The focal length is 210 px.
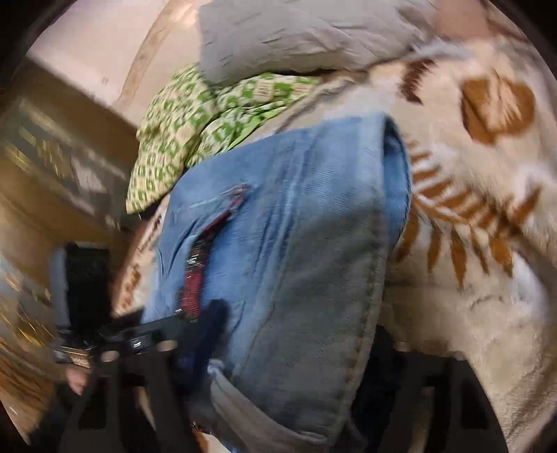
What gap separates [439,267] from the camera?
9.4 cm

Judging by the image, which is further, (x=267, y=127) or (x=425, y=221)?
(x=267, y=127)

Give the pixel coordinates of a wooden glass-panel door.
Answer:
[45,174]

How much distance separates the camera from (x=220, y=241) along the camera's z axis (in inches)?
5.04

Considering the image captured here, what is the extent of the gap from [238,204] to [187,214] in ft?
0.20

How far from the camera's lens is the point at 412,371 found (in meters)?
0.06

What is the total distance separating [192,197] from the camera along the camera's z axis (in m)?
0.17

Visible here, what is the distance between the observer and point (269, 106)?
346 millimetres

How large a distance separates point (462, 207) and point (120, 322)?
11.88 inches

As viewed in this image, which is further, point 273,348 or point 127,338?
point 127,338

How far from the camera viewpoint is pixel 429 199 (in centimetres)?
11.5

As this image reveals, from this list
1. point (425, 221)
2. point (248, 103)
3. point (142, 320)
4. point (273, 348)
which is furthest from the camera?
point (248, 103)

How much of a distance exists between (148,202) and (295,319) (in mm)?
653

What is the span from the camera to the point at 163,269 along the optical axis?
0.16 m

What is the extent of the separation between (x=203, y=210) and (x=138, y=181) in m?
0.56

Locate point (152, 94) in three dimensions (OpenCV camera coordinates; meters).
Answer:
(-0.668, -0.781, 0.747)

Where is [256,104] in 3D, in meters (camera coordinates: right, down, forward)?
(-0.052, -0.286, 0.364)

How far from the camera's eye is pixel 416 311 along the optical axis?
3.64 inches
